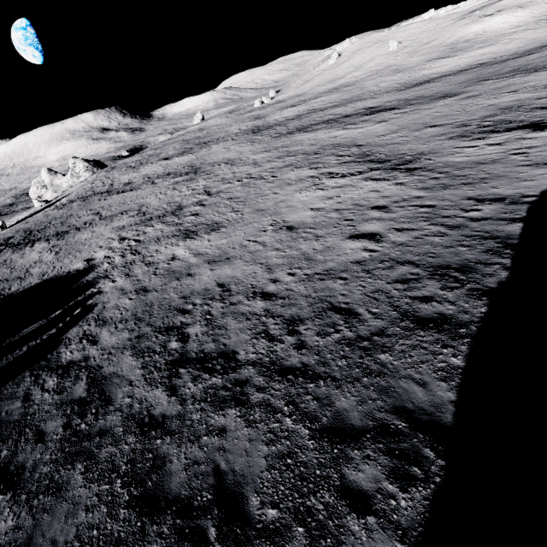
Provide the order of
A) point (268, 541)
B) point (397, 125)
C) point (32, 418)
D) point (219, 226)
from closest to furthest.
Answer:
point (268, 541) < point (32, 418) < point (219, 226) < point (397, 125)

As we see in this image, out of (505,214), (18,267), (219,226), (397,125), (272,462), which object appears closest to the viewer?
(272,462)

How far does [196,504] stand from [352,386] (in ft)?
13.3

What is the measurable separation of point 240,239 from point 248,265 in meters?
3.29

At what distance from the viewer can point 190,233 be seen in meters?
19.4

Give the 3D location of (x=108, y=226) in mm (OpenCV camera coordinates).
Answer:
(-16186, -4667, 26906)

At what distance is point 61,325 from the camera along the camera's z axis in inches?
541

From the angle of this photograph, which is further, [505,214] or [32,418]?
[505,214]

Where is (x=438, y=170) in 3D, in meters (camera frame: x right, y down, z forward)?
(10.09, -6.28, 16.69)

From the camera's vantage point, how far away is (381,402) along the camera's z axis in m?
6.01

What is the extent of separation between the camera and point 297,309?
9.84 meters

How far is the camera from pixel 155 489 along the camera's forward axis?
5875 mm

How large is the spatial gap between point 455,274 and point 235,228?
12.7 meters

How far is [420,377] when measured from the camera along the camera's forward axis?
626 cm

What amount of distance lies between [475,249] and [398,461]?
8.07m

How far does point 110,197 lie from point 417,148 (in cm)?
3899

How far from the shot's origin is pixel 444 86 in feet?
125

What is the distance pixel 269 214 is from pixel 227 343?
10.9 m

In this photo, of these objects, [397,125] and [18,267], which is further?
[397,125]

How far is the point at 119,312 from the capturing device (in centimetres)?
1335

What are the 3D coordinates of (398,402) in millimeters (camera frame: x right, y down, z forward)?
(2699, 2772, 5895)

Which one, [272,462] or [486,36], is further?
[486,36]

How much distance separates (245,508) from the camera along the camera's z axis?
5.04 meters
